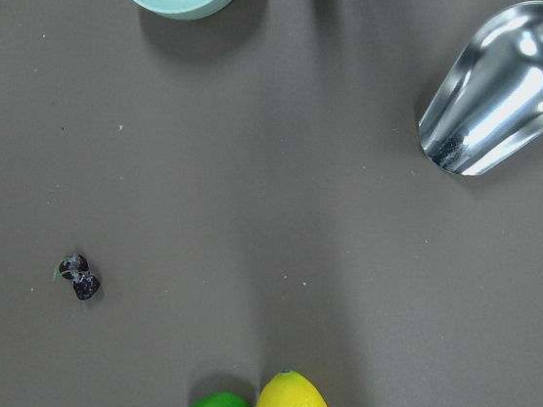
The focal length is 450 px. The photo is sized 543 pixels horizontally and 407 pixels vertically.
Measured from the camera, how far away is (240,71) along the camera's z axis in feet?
1.46

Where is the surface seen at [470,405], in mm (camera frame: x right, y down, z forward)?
(175, 178, 391)

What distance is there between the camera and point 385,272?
410mm

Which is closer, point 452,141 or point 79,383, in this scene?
point 452,141

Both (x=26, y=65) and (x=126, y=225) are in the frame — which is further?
(x=26, y=65)

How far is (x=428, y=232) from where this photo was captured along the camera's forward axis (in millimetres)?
403

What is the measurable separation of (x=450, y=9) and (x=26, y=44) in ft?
1.43

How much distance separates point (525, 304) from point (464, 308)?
0.05 meters

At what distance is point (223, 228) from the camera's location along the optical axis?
1.463 ft

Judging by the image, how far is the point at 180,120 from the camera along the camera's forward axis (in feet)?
1.50

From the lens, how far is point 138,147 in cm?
46.8

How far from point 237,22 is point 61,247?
29.6 cm

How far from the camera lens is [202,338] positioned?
0.45 meters

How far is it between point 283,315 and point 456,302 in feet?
0.52

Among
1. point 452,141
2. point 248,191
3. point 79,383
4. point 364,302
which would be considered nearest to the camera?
point 452,141

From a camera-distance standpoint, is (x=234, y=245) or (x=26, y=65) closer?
(x=234, y=245)

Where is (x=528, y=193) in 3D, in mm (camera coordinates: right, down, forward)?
(222, -9, 386)

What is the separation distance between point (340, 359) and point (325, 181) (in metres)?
0.17

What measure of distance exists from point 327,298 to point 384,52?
0.23 meters

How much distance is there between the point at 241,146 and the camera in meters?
0.44

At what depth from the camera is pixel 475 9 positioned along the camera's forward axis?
399 millimetres

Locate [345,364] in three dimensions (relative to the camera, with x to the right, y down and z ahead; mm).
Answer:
(69, 150, 416)

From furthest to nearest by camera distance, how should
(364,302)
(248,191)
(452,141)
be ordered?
(248,191)
(364,302)
(452,141)
